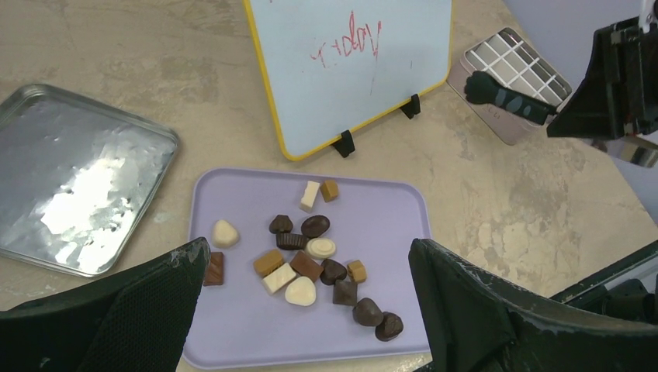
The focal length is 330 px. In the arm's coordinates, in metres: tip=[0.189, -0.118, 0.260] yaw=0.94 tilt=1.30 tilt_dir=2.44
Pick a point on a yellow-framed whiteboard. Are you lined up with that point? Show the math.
Yellow-framed whiteboard: pixel (349, 70)
Where the gripper would land if lowered straight down: (264, 310)
Error right in the picture ~ 0.070 m
Error up in the picture ~ 0.282 m
Picture right, in the arm's axes = (cos(yaw), sin(yaw)) = (cos(0.94), sin(0.94)) = (0.590, 0.808)
Picture up, in the arm's axes = (-sin(yaw), cos(yaw)) = (-0.808, 0.590)
Move = error right * picture right + error up * picture up = 0.070 * (0.590, 0.808) + 0.282 * (-0.808, 0.590) = (-0.187, 0.223) m
New position = tip + move = (0.189, -0.118) + (-0.187, 0.223) = (0.002, 0.105) m
Distance to move = sqrt((-0.187)**2 + 0.223**2) = 0.291 m
Lined up (within 0.02 m)? 0.291 >= 0.02, so no
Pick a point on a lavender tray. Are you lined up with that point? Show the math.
Lavender tray: pixel (380, 225)
Where the gripper would land if lowered straight down: (264, 310)
Error right in the picture ~ 0.143 m
Error up in the picture ~ 0.113 m
Picture right, in the arm's axes = (cos(yaw), sin(yaw)) = (cos(0.94), sin(0.94)) = (0.590, 0.808)
Picture up, in the arm's axes = (-sin(yaw), cos(yaw)) = (-0.808, 0.590)
Move = error right * picture right + error up * picture up = 0.143 * (0.590, 0.808) + 0.113 * (-0.808, 0.590) = (-0.007, 0.182) m
New position = tip + move = (0.189, -0.118) + (-0.007, 0.182) = (0.182, 0.064) m
Distance to move = sqrt((-0.007)**2 + 0.182**2) = 0.182 m
Lined up (within 0.02 m)? 0.182 >= 0.02, so no
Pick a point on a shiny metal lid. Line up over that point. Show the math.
Shiny metal lid: pixel (78, 194)
Where the gripper would land if lowered straight down: (264, 310)
Error right in the picture ~ -0.209 m
Error up in the picture ~ 0.107 m
Picture right, in the arm's axes = (cos(yaw), sin(yaw)) = (cos(0.94), sin(0.94)) = (0.590, 0.808)
Picture up, in the arm's axes = (-sin(yaw), cos(yaw)) = (-0.808, 0.590)
Move = error right * picture right + error up * picture up = -0.209 * (0.590, 0.808) + 0.107 * (-0.808, 0.590) = (-0.210, -0.106) m
New position = tip + move = (0.189, -0.118) + (-0.210, -0.106) = (-0.021, -0.224) m
Distance to move = sqrt((-0.210)**2 + (-0.106)**2) = 0.235 m
Lined up already (within 0.02 m)? 0.235 >= 0.02, so no
